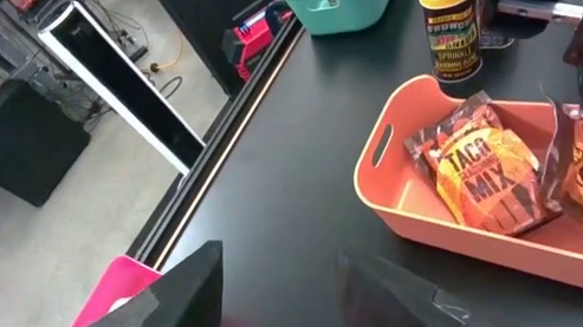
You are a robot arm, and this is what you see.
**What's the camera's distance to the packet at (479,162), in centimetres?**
About 32.4 centimetres.

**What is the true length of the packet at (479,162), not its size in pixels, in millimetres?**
I'd say 117 millimetres.

